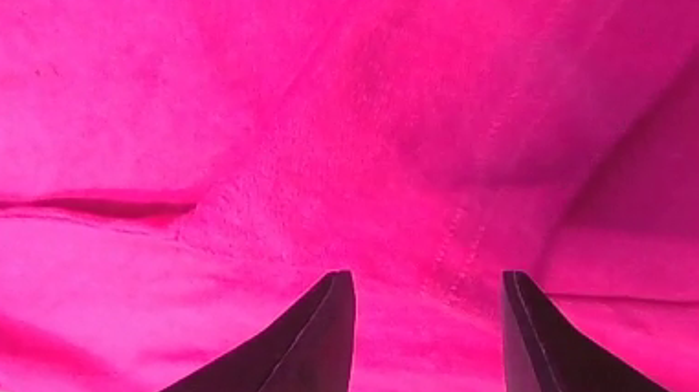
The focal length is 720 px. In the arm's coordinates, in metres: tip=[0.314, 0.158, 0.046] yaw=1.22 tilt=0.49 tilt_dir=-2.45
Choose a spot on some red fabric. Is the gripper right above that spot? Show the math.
Red fabric: at (659, 32)
Where the gripper would land: (464, 231)
Error right in the image ~ 0.034 m
Error up in the image ~ 0.054 m
Image right, in the arm's axes = (cos(yaw), sin(yaw)) = (cos(1.22), sin(1.22)) = (0.344, 0.939)
Image up, in the arm's axes = (-sin(yaw), cos(yaw)) = (-0.939, 0.344)
Move = error right * image right + error up * image up = 0.034 * (0.344, 0.939) + 0.054 * (-0.939, 0.344) = (-0.039, 0.051) m
New position = tip + move = (0.314, 0.158) + (-0.039, 0.051) = (0.275, 0.209) m
Length of the move = sqrt((-0.039)**2 + 0.051**2) = 0.064 m
Lined up (within 0.02 m)? 0.064 >= 0.02, so no
